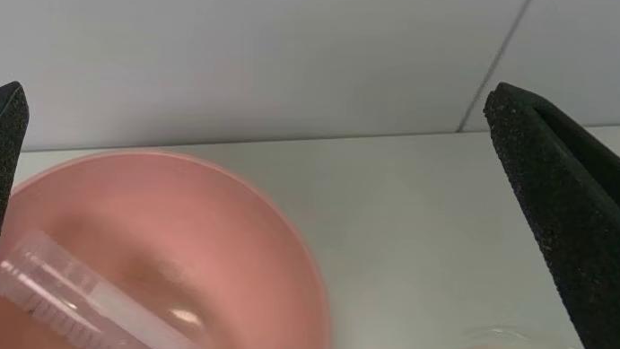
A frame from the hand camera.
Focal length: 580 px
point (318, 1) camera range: 29.0 centimetres
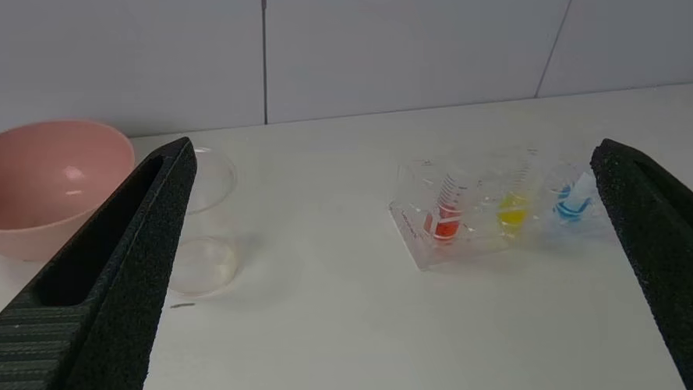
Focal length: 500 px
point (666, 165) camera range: 61.2 centimetres
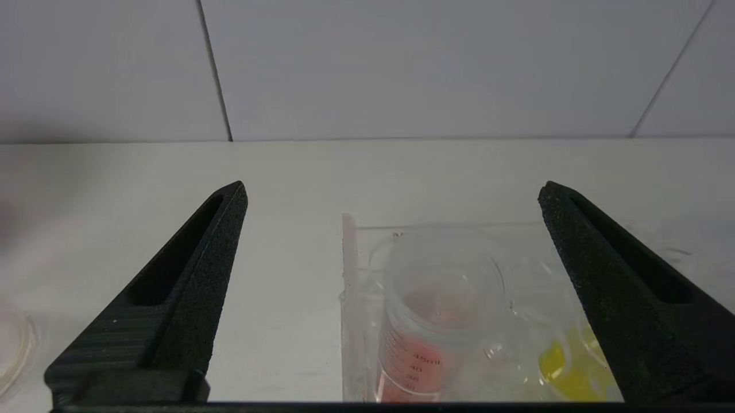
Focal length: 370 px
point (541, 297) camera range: 23.2 centimetres
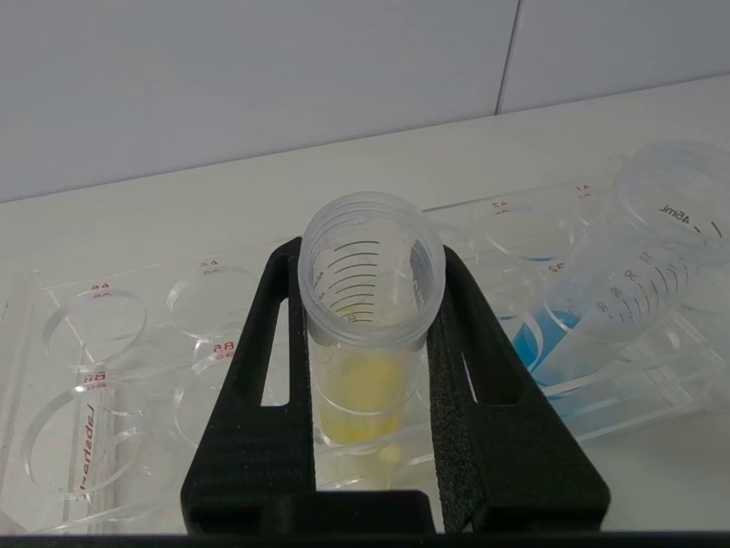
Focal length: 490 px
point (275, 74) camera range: 31.2 centimetres
